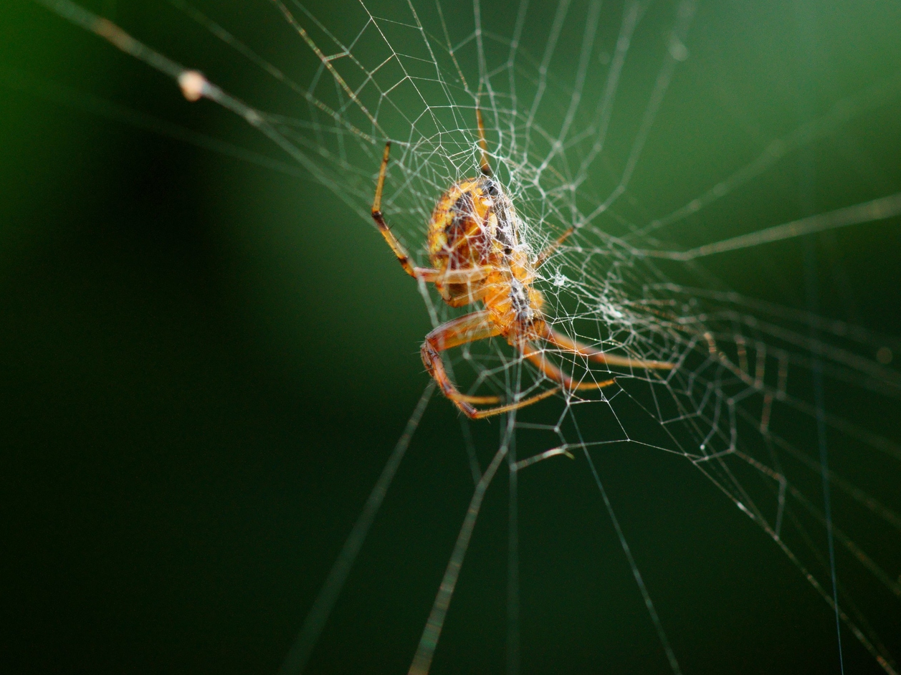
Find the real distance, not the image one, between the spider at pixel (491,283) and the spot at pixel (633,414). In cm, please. Approx. 0.9 centimeters
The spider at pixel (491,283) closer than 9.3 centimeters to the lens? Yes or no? Yes
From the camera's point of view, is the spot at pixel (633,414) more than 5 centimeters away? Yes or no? No
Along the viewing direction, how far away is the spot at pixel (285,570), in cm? Approx. 4.1 centimeters
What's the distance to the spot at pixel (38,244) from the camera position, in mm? Approx. 38 millimeters
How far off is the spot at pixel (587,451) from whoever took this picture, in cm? Approx. 4.0 centimeters
